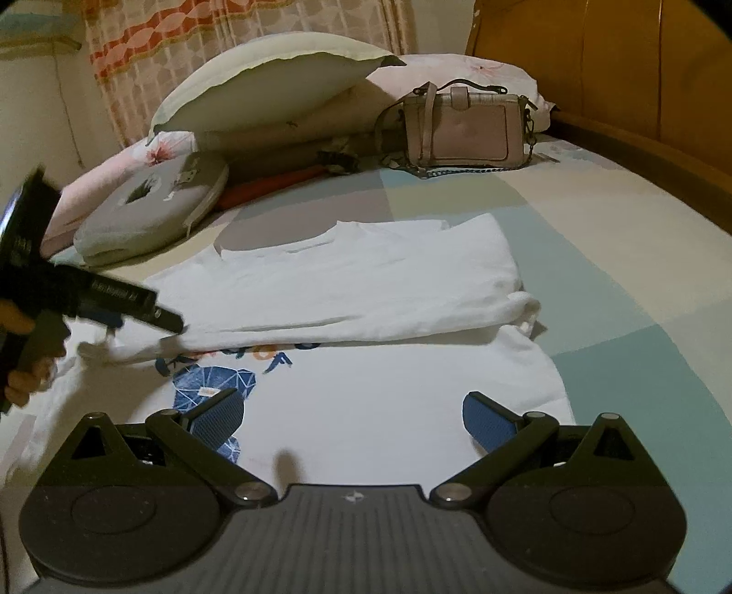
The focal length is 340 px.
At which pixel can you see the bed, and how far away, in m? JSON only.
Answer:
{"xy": [618, 283], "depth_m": 0.216}

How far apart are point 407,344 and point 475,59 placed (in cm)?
79.0

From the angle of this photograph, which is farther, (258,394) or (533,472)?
(258,394)

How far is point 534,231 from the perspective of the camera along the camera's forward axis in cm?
30.5

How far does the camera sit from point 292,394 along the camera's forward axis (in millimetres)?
198

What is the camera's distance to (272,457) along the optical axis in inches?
6.51

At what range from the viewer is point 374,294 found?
0.251 metres

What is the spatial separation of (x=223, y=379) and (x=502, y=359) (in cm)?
17.8

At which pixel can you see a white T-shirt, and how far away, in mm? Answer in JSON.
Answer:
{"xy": [366, 411], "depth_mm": 179}

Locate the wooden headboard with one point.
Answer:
(618, 60)

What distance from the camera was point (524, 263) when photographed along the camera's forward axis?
0.868ft

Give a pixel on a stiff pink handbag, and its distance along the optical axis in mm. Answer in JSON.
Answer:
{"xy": [467, 128], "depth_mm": 478}

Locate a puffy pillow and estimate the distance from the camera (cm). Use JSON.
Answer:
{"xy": [275, 87], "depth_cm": 46.0}

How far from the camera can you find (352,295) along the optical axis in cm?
25.5

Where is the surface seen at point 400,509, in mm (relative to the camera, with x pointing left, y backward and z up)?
(-8, -52, -34)

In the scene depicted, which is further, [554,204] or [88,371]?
[554,204]

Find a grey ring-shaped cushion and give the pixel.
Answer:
[151, 215]

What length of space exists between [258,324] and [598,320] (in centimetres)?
24.6

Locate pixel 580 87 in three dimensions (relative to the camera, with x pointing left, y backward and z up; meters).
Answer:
(-0.522, -0.523, 0.522)

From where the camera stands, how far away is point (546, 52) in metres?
0.596

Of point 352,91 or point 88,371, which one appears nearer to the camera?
point 88,371

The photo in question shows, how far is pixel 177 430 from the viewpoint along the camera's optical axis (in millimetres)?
77

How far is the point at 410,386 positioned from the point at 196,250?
378 mm
